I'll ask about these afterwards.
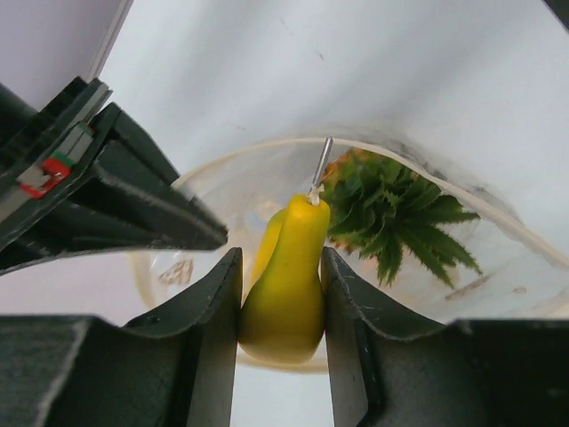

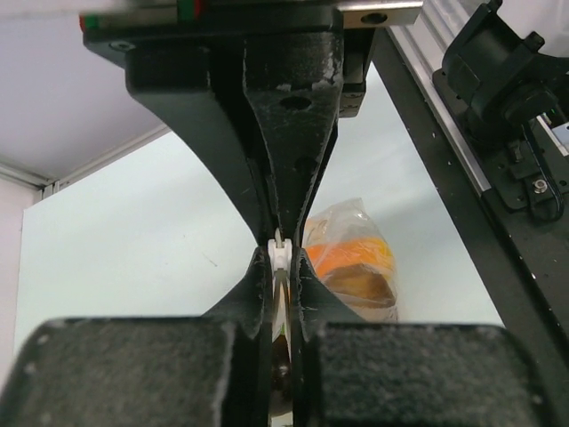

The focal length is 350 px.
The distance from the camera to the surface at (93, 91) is 579 mm.
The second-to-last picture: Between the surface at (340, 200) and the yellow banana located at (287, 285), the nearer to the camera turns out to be the yellow banana located at (287, 285).
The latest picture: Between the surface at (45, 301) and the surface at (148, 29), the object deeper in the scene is the surface at (45, 301).
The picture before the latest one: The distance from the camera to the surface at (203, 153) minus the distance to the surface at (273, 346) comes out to 358 mm.
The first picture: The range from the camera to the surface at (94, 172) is 132 mm.
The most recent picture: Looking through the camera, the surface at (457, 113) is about 399 mm away.
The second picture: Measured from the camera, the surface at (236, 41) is 73 mm away.
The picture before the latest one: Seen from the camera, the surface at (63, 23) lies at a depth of 546 mm.
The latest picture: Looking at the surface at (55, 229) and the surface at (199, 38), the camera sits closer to the surface at (199, 38).
